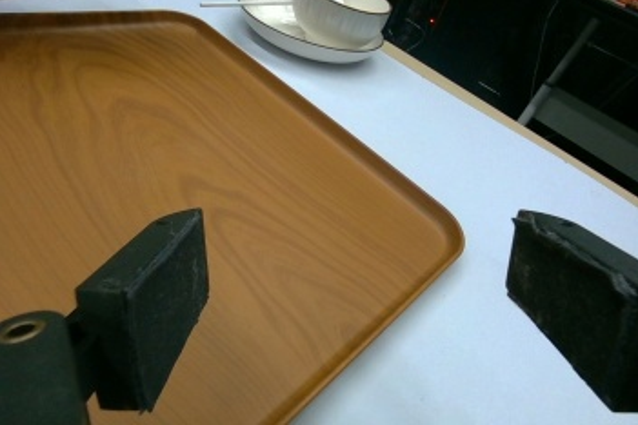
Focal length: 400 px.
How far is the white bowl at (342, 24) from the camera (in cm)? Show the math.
Actual size ~ 9.6 cm
Edges: (297, 18), (386, 18)
Apparent size = 386 - 297 = 89 px
Depth = focal length * actual size / apparent size = 400 * 9.6 / 89 = 43.1 cm
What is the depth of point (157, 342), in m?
0.073
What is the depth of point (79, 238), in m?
0.202
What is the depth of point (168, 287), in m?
0.077
